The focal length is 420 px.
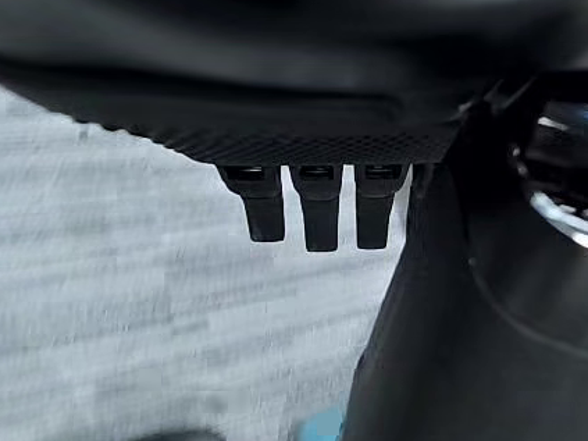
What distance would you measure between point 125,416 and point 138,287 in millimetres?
160

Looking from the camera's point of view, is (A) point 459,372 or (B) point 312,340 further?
(B) point 312,340

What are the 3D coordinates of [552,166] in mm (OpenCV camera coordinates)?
(36, -7, 53)

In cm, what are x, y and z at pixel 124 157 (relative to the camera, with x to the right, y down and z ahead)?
(-23.9, -9.1, 64.9)

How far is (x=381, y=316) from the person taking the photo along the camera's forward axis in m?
0.081

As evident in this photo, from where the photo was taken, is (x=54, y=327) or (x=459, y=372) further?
(x=54, y=327)

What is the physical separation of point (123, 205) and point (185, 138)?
0.597 meters

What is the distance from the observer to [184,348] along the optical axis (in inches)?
23.88

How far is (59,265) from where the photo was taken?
0.607m

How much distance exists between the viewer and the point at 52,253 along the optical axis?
0.609 metres

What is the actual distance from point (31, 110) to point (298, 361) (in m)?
0.513

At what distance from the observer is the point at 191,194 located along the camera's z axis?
25.70 inches

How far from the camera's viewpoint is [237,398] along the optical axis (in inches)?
23.71

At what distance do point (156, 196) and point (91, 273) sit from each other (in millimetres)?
129

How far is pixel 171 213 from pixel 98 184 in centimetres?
10.4

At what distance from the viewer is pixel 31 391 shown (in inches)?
22.52

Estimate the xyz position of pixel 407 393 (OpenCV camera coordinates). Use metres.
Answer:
(0.019, 0.029, 0.070)

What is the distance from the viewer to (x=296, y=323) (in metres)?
0.636

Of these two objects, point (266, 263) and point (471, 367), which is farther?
point (266, 263)

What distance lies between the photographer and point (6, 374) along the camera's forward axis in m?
0.572

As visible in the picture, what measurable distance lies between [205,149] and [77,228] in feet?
1.970
